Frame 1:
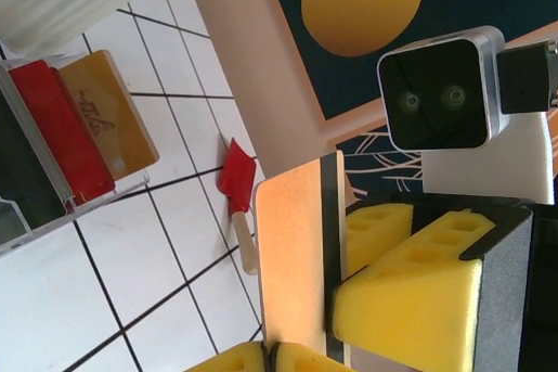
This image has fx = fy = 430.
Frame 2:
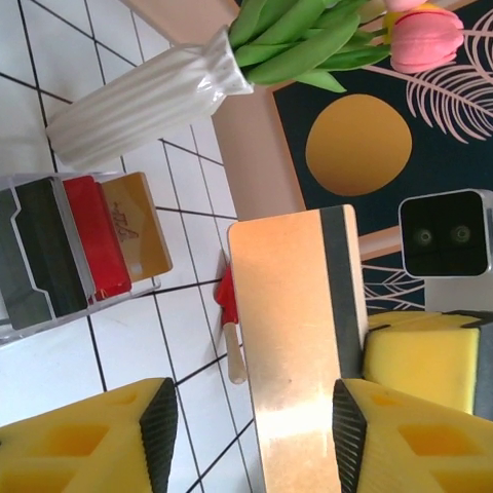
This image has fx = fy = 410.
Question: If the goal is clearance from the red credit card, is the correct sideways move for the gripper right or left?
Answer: right

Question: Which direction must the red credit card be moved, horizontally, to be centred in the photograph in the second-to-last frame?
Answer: right

